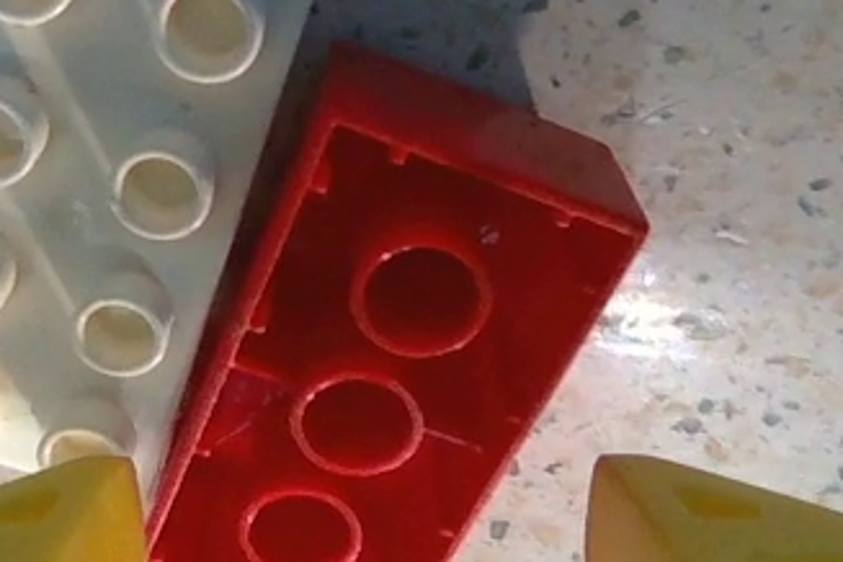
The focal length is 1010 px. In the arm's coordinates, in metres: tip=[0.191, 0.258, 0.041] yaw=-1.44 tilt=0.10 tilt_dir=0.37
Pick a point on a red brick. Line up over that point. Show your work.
Red brick: at (385, 382)
Where the gripper would land: (365, 442)
Error right in the picture ≈ 0.002 m
Error up in the picture ≈ 0.008 m
Picture right, in the arm's axes = (cos(yaw), sin(yaw)) = (cos(-1.44), sin(-1.44)) = (0.130, -0.991)
Picture up, in the arm's axes = (-sin(yaw), cos(yaw)) = (0.991, 0.130)
Move = error right × picture right + error up × picture up = 0.002 × (0.130, -0.991) + 0.008 × (0.991, 0.130) = (0.008, -0.001) m
Goal = tip + move = (0.191, 0.258) + (0.008, -0.001) = (0.199, 0.257) m
Length of the move = √(0.008² + (-0.001)²) = 0.008 m
Lined up to begin with (within 0.02 m)? 0.008 < 0.02, so yes
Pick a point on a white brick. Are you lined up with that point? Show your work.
White brick: at (94, 202)
Where the gripper would land: (365, 442)
Error right in the picture ≈ -0.026 m
Error up in the picture ≈ 0.027 m
Picture right, in the arm's axes = (cos(yaw), sin(yaw)) = (cos(-1.44), sin(-1.44)) = (0.130, -0.991)
Picture up, in the arm's axes = (-sin(yaw), cos(yaw)) = (0.991, 0.130)
Move = error right × picture right + error up × picture up = -0.026 × (0.130, -0.991) + 0.027 × (0.991, 0.130) = (0.023, 0.029) m
Goal = tip + move = (0.191, 0.258) + (0.023, 0.029) = (0.214, 0.287) m
Length of the move = √(0.023² + 0.029²) = 0.037 m
Lined up (within 0.02 m)? 0.037 ≥ 0.02, so no
